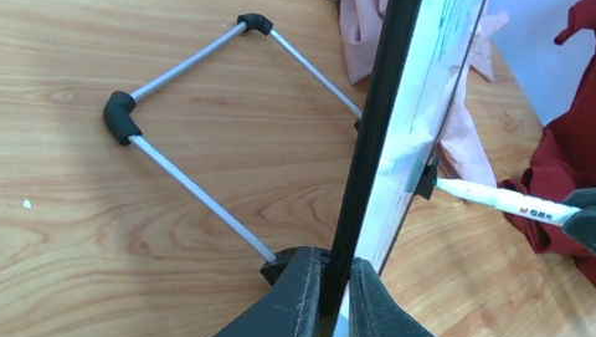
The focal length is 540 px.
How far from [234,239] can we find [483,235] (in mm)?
265

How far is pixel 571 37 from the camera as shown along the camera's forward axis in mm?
757

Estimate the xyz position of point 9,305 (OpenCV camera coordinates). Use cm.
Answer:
(-9.2, 4.4, 17.4)

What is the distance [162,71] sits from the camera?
0.28 metres

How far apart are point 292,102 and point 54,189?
0.560 feet

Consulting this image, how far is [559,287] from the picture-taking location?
1.632 ft

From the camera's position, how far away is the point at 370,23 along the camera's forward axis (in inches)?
17.11

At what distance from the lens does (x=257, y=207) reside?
27.4 cm

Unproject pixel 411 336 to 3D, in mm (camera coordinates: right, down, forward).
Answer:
(19, 28, 85)

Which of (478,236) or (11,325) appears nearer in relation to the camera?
(11,325)

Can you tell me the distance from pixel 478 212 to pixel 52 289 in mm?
363

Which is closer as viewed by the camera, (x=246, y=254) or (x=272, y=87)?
(x=246, y=254)

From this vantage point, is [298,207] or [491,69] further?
[491,69]

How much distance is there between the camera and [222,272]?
0.780ft

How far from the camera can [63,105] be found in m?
0.23

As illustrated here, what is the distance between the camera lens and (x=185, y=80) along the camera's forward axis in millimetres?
287

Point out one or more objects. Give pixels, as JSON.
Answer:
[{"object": "thin wire stand", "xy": [199, 193]}]

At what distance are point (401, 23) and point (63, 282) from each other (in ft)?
0.50
